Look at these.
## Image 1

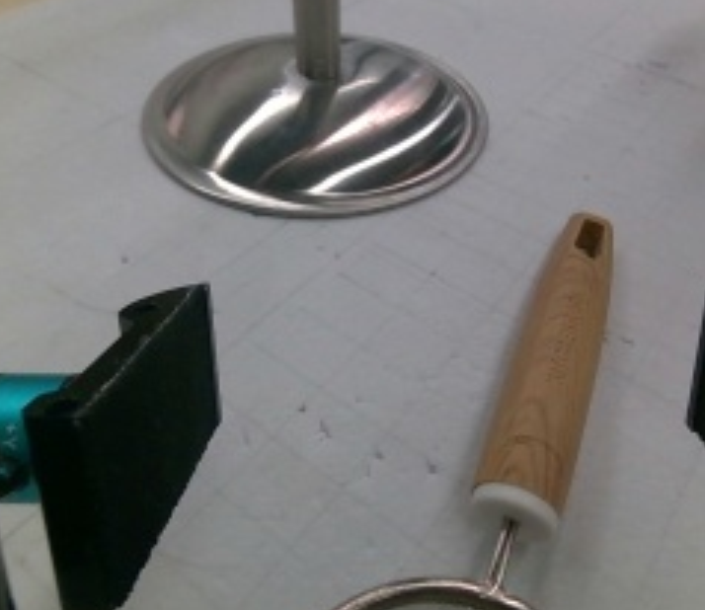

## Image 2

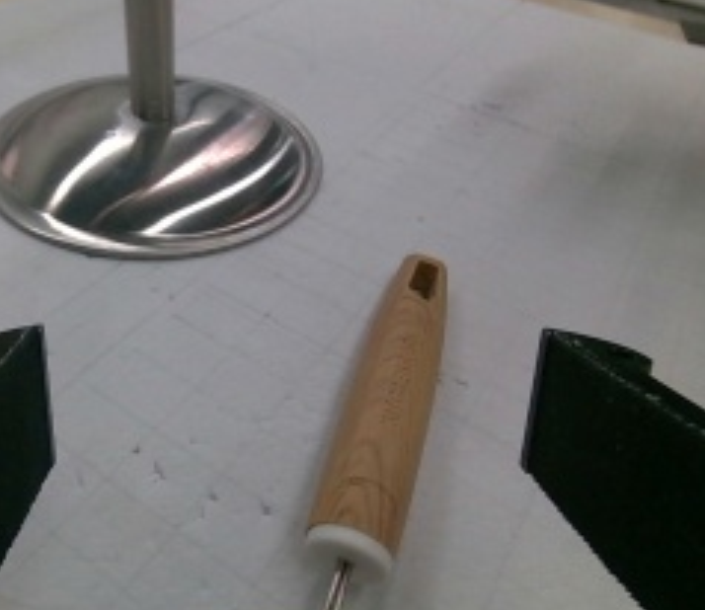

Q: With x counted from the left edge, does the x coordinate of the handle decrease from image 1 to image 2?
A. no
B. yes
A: B. yes
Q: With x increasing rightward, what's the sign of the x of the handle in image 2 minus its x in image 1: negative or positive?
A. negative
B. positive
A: A. negative
